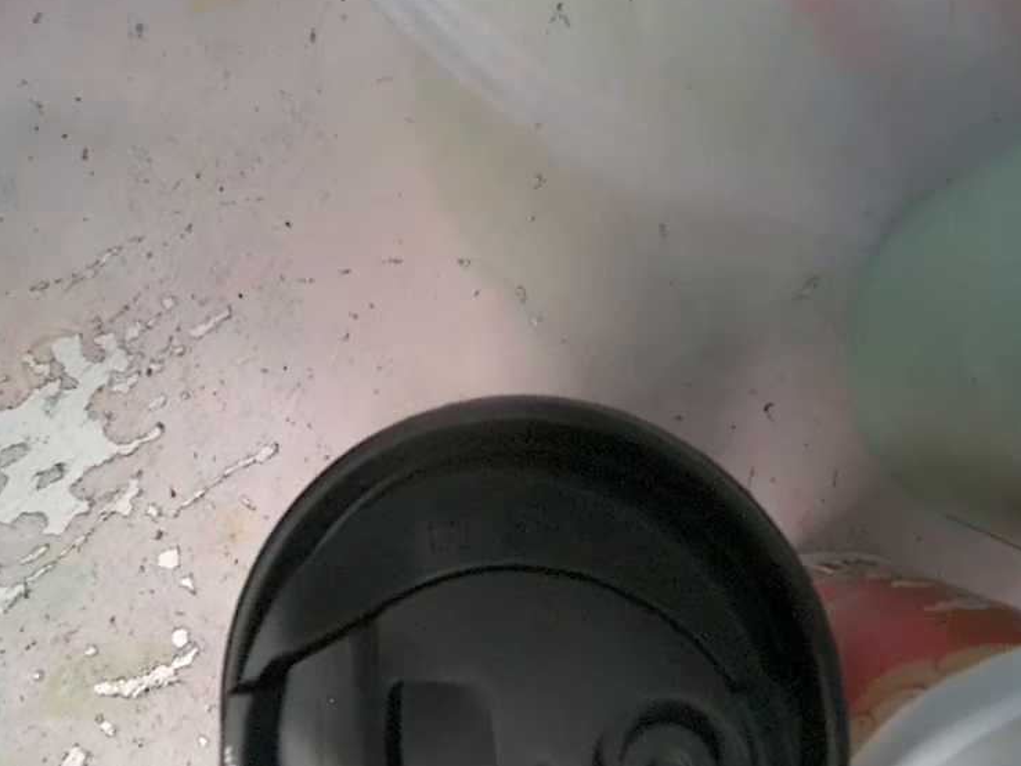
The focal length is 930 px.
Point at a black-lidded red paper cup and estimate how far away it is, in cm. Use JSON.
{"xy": [530, 725], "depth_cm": 11.8}
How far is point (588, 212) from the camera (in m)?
0.300
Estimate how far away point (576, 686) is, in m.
0.117
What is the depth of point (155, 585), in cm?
32.4
